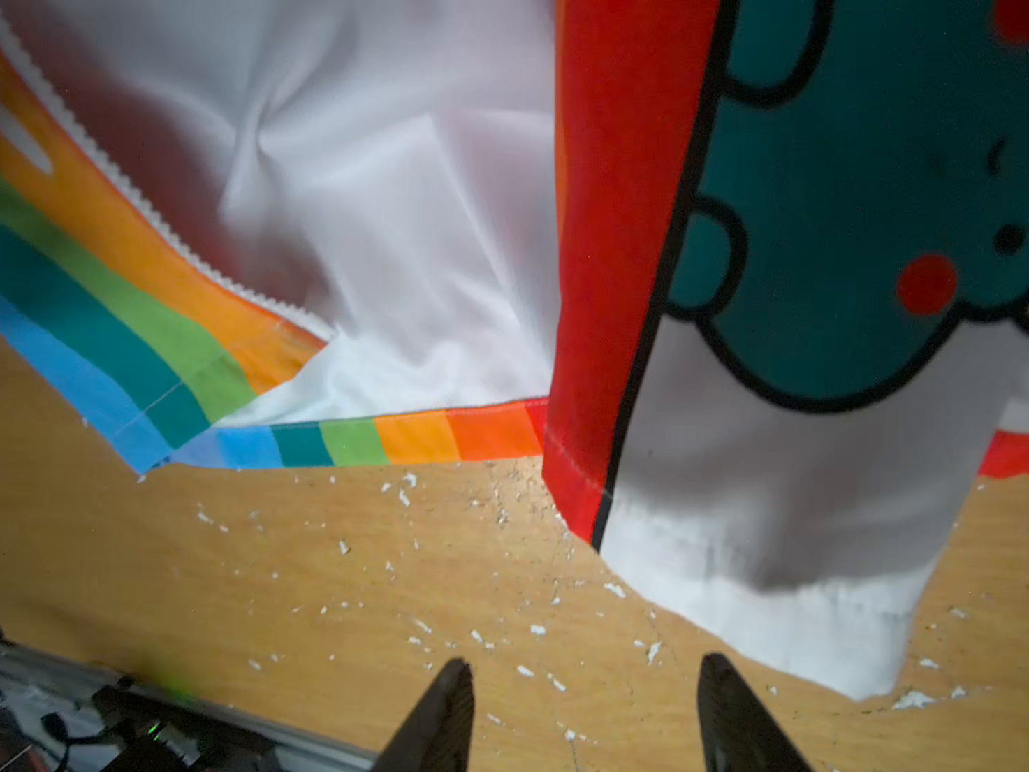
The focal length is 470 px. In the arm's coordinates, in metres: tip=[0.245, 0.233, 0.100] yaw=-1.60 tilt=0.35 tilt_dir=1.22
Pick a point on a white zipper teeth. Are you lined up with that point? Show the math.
White zipper teeth: at (56, 100)
Spot straight below the gripper: (618, 565)
Gap right in the picture ≈ -0.158 m
Gap up in the picture ≈ 0.111 m
Picture right, in the arm's axes = (cos(yaw), sin(yaw)) = (cos(-1.60), sin(-1.60)) = (-0.029, -1.000)
Picture up, in the arm's axes = (-sin(yaw), cos(yaw)) = (1.000, -0.029)
Move = gap right * picture right + gap up * picture up = -0.158 * (-0.029, -1.000) + 0.111 * (1.000, -0.029) = (0.116, 0.155) m
New position = tip + move = (0.245, 0.233) + (0.116, 0.155) = (0.361, 0.388) m
Length of the move = sqrt(0.116^2 + 0.155^2) = 0.194 m
Lined up (within 0.02 m)? 0.194 >= 0.02, so no
